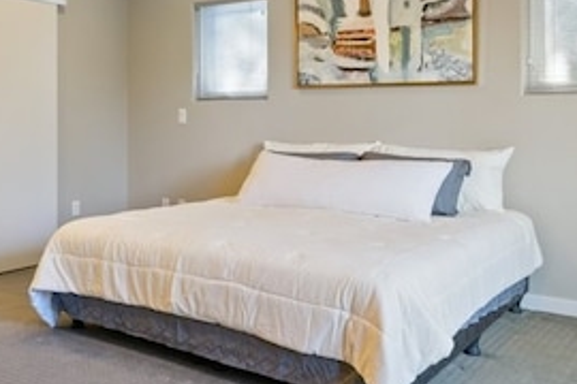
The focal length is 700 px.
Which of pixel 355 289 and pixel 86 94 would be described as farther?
pixel 86 94

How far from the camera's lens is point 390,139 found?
4633mm

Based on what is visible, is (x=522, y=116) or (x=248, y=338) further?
(x=522, y=116)

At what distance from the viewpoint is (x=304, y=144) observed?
16.2 ft

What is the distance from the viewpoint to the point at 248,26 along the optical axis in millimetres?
5236

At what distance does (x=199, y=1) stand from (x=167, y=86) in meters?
0.74

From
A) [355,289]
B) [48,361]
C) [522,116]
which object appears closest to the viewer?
[355,289]

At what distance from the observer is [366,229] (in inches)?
135

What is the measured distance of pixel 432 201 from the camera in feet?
12.5

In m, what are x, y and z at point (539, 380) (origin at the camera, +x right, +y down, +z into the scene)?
(1.02, 0.77, 3.16)

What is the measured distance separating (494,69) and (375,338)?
7.65 feet

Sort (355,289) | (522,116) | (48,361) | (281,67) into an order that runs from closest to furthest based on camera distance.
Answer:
(355,289) → (48,361) → (522,116) → (281,67)

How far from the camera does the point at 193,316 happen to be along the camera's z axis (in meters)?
3.00

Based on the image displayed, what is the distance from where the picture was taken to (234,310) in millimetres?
2865

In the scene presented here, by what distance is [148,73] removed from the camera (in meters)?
5.68

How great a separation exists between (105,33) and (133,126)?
32.5 inches

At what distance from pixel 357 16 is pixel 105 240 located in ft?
7.80

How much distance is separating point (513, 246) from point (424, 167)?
61 centimetres

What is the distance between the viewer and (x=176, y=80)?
5538 millimetres

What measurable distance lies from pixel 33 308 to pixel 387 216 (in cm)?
202

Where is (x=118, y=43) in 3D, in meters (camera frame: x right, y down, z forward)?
(-1.44, -1.26, 5.68)

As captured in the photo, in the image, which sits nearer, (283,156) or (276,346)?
(276,346)

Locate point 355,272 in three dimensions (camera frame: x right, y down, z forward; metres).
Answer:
(0.23, 0.28, 2.64)
